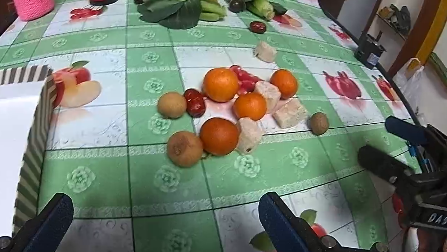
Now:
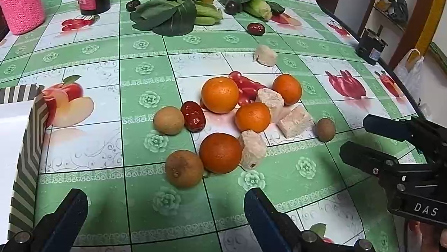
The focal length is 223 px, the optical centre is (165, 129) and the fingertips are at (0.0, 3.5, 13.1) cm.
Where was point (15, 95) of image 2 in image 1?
[26, 75]
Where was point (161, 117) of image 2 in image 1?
[164, 102]
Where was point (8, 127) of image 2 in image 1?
[18, 105]
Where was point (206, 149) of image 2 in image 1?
[205, 132]
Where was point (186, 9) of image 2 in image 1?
[191, 4]
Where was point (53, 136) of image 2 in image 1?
[61, 116]
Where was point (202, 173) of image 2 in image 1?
[201, 155]
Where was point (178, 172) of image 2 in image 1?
[179, 150]
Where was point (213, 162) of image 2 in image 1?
[212, 144]
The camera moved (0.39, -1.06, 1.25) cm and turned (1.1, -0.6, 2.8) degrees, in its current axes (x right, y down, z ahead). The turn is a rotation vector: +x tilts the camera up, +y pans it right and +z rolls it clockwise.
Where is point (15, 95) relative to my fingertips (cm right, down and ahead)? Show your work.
Match in image 1: (26, 75)
Lens distortion: too large to triangulate
Depth by eye: about 18.2 cm
Right of the camera: about -14.8 cm
Down from the camera: about -3.4 cm
Offset = (right, down, depth) - fingertips = (-14.8, -3.4, 18.2) - (0.0, 3.5, 13.1) = (-14.8, -6.9, 5.1) cm
Between the fingers? no
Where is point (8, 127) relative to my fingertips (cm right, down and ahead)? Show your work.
Match in image 1: (18, 105)
Lens distortion: too large to triangulate
Depth by eye: about 18.0 cm
Right of the camera: about -15.5 cm
Down from the camera: about -0.2 cm
Offset = (right, down, depth) - fingertips = (-15.5, -0.2, 18.0) - (0.0, 3.5, 13.1) = (-15.5, -3.7, 4.9) cm
Between the fingers? no
